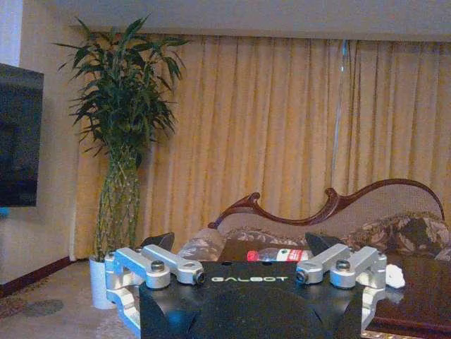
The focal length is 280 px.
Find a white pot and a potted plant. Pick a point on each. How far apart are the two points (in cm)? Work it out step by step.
White pot: at (96, 275), depth ≈ 196.1 cm
Potted plant: at (122, 104), depth ≈ 195.5 cm
Offset across the image ≈ 123.0 cm
Depth offset = 196.1 - 195.5 = 0.6 cm
Straight-line distance = √(offset across the image² + depth offset²) = √(123.0² + 0.6²) = 123.0 cm
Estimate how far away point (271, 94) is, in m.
2.630
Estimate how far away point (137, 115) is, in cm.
203.0
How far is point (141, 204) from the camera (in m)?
2.702
